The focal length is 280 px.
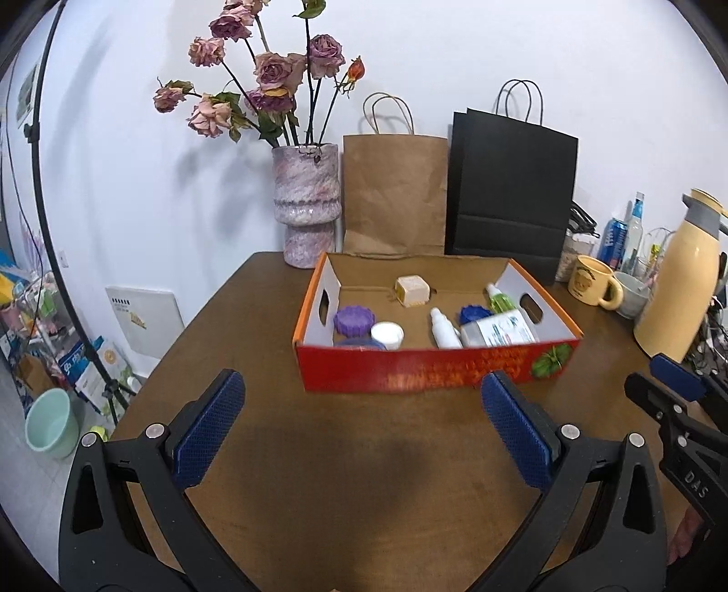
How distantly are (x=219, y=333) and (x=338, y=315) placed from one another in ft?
0.577

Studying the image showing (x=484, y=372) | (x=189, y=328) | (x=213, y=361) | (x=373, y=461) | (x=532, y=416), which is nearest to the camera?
(x=532, y=416)

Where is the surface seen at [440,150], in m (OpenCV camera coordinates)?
(0.149, -0.263, 0.472)

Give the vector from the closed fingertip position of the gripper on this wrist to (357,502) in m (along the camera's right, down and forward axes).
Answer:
(-0.003, 0.138, 0.049)

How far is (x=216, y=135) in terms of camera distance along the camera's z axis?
0.347 metres

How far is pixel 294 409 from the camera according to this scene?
0.265 m

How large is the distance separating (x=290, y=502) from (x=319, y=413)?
102 millimetres

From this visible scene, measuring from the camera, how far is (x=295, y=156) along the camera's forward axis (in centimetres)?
42.8

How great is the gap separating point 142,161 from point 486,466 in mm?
953

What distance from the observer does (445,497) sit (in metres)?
0.179

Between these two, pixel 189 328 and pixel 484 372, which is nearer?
pixel 484 372

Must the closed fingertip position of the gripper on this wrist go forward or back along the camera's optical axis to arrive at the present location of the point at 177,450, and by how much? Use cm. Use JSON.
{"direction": "back", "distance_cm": 7.6}

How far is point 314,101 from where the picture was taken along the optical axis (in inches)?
14.53

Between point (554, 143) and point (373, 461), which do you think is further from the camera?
point (554, 143)

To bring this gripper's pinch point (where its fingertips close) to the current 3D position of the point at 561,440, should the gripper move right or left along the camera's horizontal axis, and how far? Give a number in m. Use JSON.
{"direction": "right", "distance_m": 0.057}

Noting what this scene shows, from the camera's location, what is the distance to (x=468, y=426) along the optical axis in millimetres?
244

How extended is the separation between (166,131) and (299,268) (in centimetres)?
52.9

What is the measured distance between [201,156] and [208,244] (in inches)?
9.17

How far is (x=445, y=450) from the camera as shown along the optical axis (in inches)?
8.73

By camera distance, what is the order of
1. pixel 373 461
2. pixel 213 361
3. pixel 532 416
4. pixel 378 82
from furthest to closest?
pixel 378 82 > pixel 213 361 > pixel 373 461 > pixel 532 416

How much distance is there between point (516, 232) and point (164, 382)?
624 mm

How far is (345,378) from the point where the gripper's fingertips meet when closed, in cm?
14.9

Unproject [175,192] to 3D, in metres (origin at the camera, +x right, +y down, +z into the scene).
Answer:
(-0.490, -0.253, 0.587)

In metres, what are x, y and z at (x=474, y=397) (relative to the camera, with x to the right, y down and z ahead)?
(0.124, 0.120, 0.276)

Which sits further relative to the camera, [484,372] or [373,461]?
[484,372]

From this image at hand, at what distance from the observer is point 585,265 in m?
0.434

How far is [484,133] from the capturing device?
1.326ft
